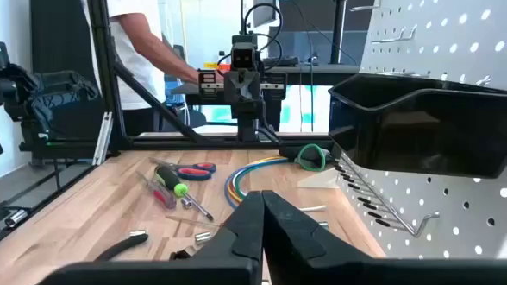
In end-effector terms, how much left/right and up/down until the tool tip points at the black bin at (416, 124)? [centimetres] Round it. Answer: 10 centimeters to the right and 1 centimeter up should do it.
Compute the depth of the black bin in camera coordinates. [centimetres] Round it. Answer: Looks like 18 centimeters.
